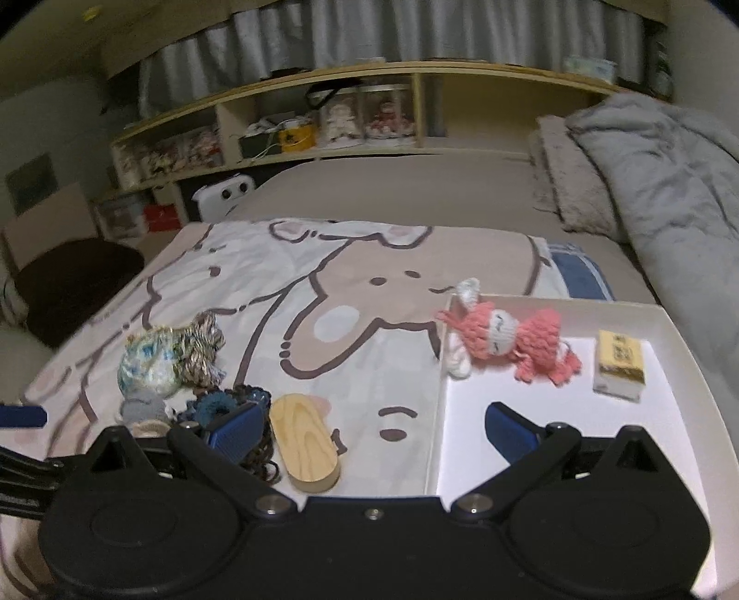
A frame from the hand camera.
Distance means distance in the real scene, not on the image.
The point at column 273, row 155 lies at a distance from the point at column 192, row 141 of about 444 millimeters.
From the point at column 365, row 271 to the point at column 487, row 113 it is 964 millimeters.
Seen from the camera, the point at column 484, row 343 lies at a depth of 303 millimeters.
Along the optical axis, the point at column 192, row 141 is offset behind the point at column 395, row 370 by 811 millimeters.
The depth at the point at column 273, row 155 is 1077 millimeters.
